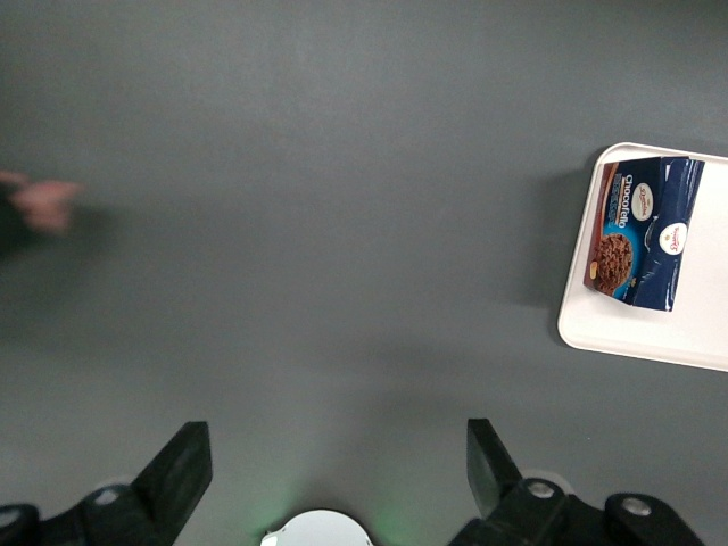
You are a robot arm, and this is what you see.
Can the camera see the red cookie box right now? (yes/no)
No

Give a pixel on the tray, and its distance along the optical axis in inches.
(637, 337), 22 in

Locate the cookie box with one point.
(642, 234)

